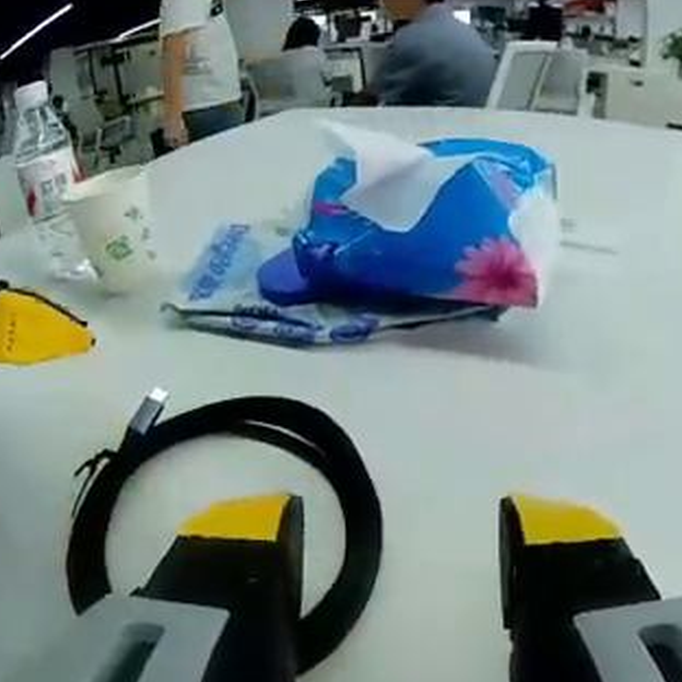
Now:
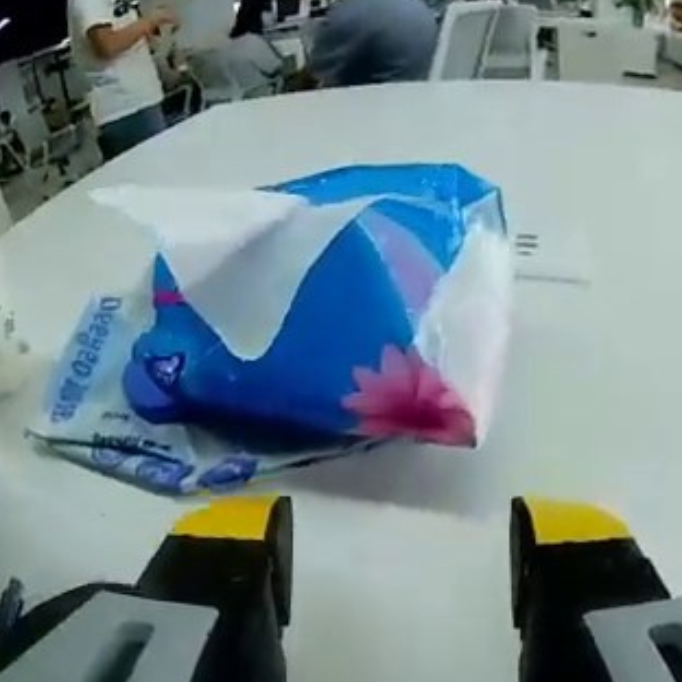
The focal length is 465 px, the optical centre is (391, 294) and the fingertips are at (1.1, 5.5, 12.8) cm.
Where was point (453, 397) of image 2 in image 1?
[527, 266]
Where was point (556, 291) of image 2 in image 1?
[592, 259]
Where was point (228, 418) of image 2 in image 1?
[356, 293]
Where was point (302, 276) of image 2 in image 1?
[438, 188]
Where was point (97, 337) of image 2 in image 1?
[228, 250]
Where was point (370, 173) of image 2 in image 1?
[475, 143]
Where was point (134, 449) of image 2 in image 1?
[272, 315]
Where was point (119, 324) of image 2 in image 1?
[249, 242]
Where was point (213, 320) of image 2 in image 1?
[370, 214]
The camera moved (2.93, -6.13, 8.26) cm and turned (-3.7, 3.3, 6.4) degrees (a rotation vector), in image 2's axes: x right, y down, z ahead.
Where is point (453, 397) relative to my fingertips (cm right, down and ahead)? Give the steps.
Same point in image 1: (527, 266)
Lens distortion: small
Without the rotation = (527, 266) rotated by (3.7, -3.3, -6.4) degrees = (494, 223)
Shift in y = 223 - 397 = -174 px
Pixels from centre = 223 - 294 = -71 px
Depth = (focal length * move down - pixels from centre * move ahead) / shift = (465 * (-6.13) - (-71) * 8.26) / (-174) = (-2850.45 - (-586.46)) / (-174) = -2263.99 / (-174) = 13.0 cm
Right of the camera = (x - centre x) * depth / focal length = (453 - 391) * 13.0 / 465 = 1.7 cm
Down from the camera = (y - centre y) * depth / focal length = (397 - 294) * 13.0 / 465 = 2.9 cm
From the fingertips = (right, down, depth) - fingertips = (1.7, 2.9, 13.0) - (1.1, 5.5, 12.8) = (0.6, -2.6, 0.2) cm
Between the fingers? no
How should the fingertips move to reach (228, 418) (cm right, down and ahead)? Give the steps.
Same point in image 1: (356, 293)
Lens distortion: large, but it mostly cancels out here
Without the rotation = (356, 293) rotated by (3.7, -3.3, -6.4) degrees = (327, 268)
Shift in y = 268 - 418 = -150 px
Pixels from centre = 268 - 294 = -26 px
Depth = (focal length * move down - pixels from centre * move ahead) / shift = (465 * (-6.13) - (-26) * 8.26) / (-150) = (-2850.45 - (-214.76)) / (-150) = -2635.69 / (-150) = 17.6 cm
Right of the camera ≈ -6.6 cm
Down from the camera ≈ 5.0 cm
From the fingertips = (right, down, depth) - fingertips = (-6.6, 5.0, 17.6) - (1.1, 5.5, 12.8) = (-7.7, -0.5, 4.8) cm
Between the fingers? no
